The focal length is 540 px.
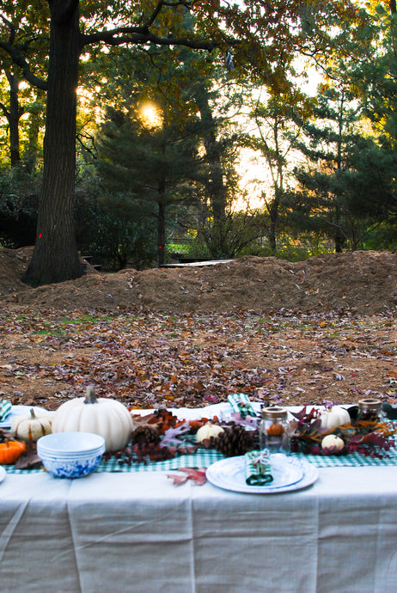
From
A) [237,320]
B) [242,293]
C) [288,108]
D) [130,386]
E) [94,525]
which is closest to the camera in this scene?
[94,525]

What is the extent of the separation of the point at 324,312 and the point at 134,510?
9202 millimetres

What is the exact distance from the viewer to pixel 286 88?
14344mm

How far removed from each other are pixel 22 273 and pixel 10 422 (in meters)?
11.1

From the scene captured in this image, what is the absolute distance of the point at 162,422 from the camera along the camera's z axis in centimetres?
197

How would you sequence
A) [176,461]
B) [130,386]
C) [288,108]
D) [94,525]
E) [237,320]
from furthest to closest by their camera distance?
[288,108] → [237,320] → [130,386] → [176,461] → [94,525]

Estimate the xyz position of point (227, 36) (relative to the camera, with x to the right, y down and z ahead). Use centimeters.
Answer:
(78, -705, 1461)

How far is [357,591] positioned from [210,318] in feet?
27.4

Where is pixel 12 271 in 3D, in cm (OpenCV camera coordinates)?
(-428, -58, 1239)

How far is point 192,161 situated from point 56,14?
739cm

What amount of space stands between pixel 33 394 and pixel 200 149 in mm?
17110

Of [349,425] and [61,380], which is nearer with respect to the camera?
[349,425]

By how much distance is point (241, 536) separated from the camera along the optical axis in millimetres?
1419

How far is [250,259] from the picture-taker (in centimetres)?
1262

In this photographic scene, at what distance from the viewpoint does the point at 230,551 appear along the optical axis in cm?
143

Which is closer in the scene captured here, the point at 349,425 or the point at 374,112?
the point at 349,425

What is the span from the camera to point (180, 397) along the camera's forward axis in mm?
5004

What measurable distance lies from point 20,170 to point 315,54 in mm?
10343

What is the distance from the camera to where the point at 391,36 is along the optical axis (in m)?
15.7

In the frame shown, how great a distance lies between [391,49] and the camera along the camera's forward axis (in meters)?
16.2

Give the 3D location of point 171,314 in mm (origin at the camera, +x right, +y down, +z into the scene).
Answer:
(-516, 336, 10266)

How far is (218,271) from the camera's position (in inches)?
481
